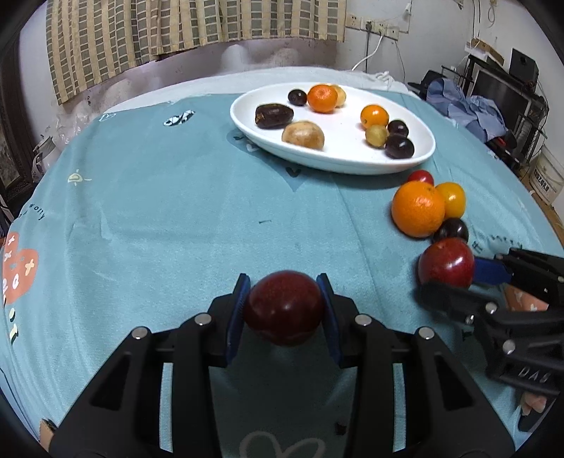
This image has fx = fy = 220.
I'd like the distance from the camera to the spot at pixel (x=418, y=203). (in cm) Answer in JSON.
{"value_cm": 13.3}
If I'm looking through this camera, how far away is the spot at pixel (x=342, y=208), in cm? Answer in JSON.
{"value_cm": 16.8}
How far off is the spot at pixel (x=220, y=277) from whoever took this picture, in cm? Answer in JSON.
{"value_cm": 13.1}
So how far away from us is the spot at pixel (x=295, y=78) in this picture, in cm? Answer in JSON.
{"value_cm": 44.2}
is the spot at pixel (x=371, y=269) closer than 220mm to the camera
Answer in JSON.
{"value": true}
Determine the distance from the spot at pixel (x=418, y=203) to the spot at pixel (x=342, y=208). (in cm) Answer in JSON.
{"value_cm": 6.1}
